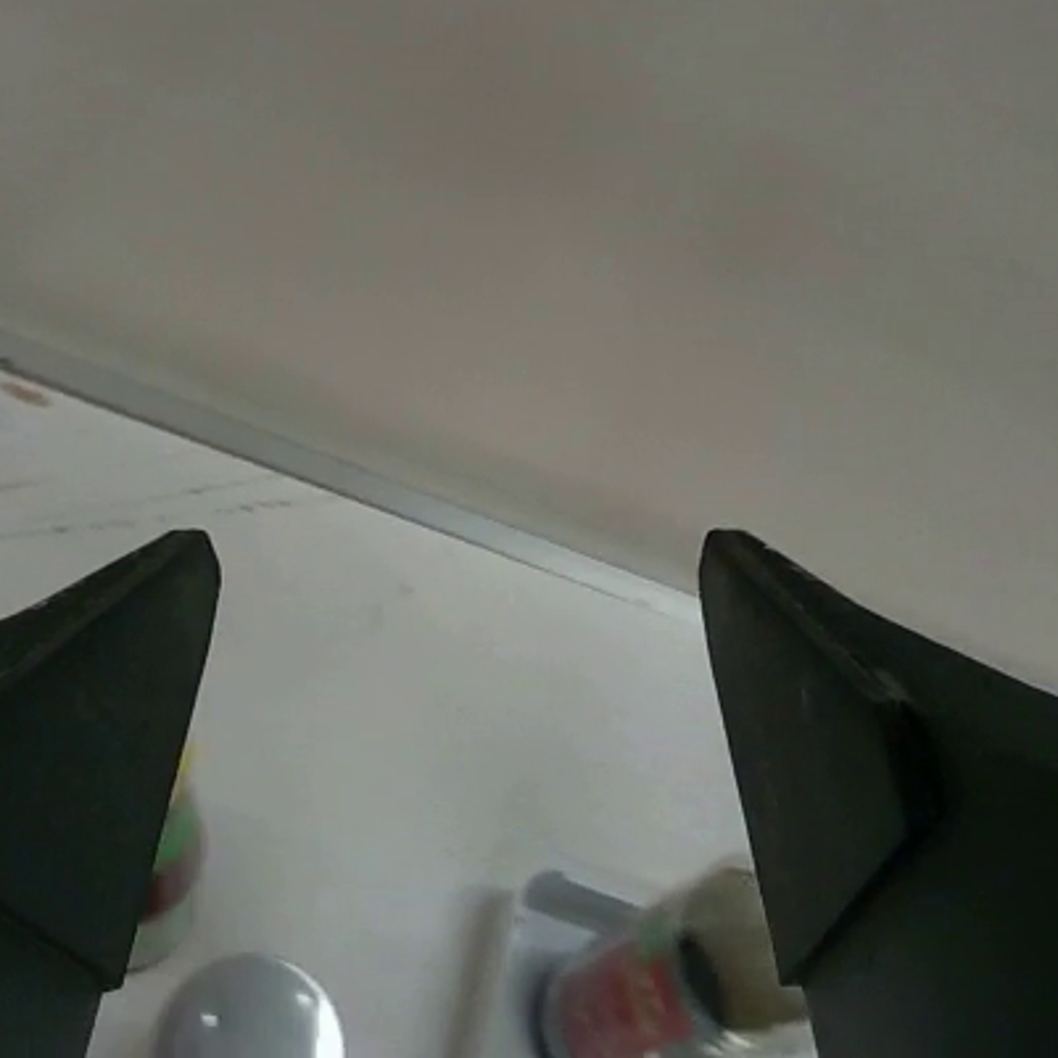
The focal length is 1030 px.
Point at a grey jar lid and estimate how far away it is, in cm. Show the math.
Position in the image: (249, 1014)
Endpoints: (164, 1005), (333, 1005)
Apparent span = 333 - 164 = 169 px
Actual span ~ 5.0 cm
Depth = focal length * actual span / apparent span = 1030 * 5.0 / 169 = 30.5 cm
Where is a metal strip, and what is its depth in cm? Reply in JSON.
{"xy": [325, 473], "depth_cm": 62.0}
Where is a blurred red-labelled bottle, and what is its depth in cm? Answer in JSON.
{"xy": [679, 982], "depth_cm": 33.7}
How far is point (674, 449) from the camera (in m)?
0.569
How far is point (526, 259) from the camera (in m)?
0.496
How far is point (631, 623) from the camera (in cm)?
61.1
